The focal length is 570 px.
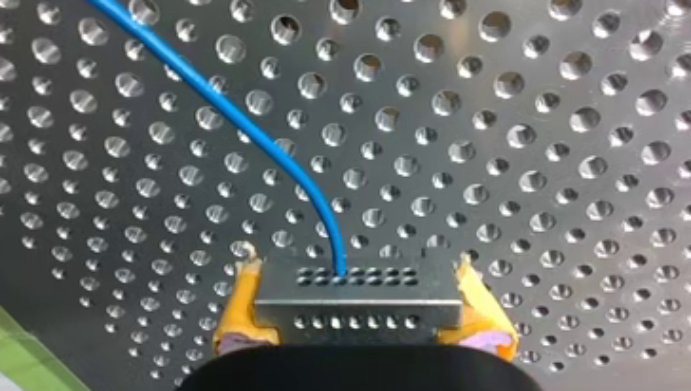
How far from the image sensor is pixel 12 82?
0.203 meters

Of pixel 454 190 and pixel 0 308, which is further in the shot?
pixel 0 308

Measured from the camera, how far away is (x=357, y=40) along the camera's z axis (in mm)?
180

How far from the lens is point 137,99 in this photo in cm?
20.1

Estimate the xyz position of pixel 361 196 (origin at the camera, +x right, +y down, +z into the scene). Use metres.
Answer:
(0.006, 0.000, 0.218)

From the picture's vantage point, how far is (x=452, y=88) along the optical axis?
18.6 cm

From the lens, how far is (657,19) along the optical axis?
166 millimetres

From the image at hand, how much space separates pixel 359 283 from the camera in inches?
5.04

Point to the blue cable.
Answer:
(230, 114)

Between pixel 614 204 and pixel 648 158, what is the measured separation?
21 mm

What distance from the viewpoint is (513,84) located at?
185mm

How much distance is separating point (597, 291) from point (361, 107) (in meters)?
0.128

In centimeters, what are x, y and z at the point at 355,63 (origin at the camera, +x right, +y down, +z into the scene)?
(0.3, -4.2, 18.4)

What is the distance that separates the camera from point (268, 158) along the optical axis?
8.34 inches

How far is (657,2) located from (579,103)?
0.036 m

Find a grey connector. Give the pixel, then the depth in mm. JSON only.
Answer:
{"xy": [357, 302], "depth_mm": 120}

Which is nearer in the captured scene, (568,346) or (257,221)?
(257,221)

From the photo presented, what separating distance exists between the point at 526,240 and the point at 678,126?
6.6 cm

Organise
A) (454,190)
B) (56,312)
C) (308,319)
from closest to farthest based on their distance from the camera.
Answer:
(308,319) → (454,190) → (56,312)
